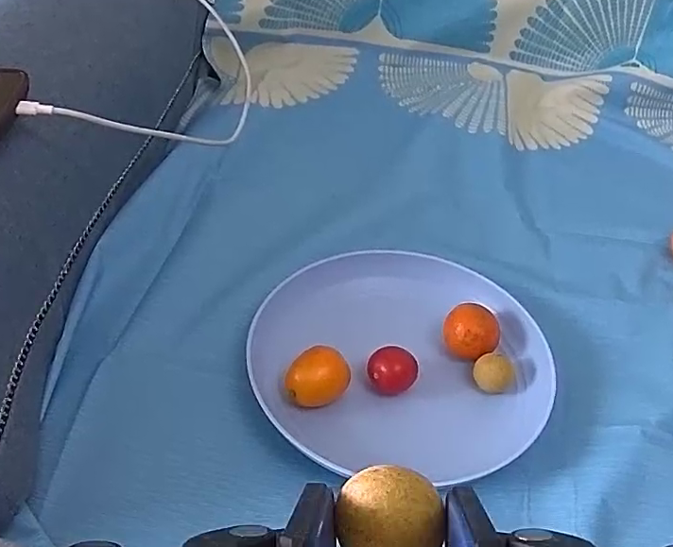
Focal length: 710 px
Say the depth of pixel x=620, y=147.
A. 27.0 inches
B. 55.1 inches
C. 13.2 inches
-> A
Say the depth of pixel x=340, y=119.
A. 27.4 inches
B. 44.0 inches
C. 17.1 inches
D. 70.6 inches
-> A
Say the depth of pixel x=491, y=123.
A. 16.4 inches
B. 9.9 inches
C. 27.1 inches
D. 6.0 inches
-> C
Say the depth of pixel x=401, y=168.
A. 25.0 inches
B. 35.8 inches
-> A
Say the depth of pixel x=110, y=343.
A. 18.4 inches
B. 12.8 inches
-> A
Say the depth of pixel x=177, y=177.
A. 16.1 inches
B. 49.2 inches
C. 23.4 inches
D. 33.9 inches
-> C
